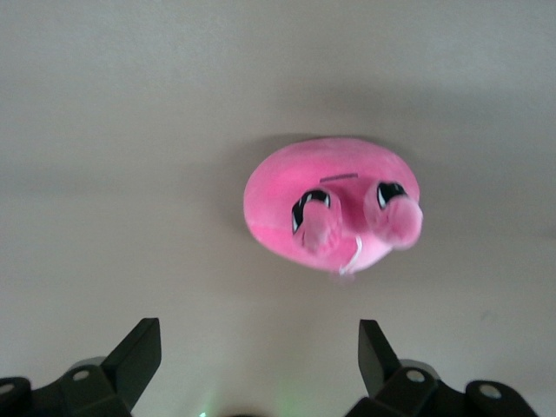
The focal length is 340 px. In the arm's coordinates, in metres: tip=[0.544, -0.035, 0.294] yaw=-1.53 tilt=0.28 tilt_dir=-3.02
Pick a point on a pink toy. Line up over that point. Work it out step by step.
Pink toy: pixel (331, 203)
Where the gripper would land: (265, 208)
Error right in the picture ≈ 0.054 m
Error up in the picture ≈ 0.027 m
Picture right, in the arm's axes = (cos(yaw), sin(yaw)) = (cos(-1.53), sin(-1.53)) = (0.041, -0.999)
Picture up, in the arm's axes = (-sin(yaw), cos(yaw)) = (0.999, 0.041)
Move = error right · picture right + error up · picture up = 0.054 · (0.041, -0.999) + 0.027 · (0.999, 0.041) = (0.029, -0.053) m
Goal = tip + move = (0.544, -0.035) + (0.029, -0.053) = (0.573, -0.088) m
Distance to move = √(0.029² + (-0.053)²) = 0.060 m
Already lined up (within 0.02 m)? 0.060 ≥ 0.02, so no
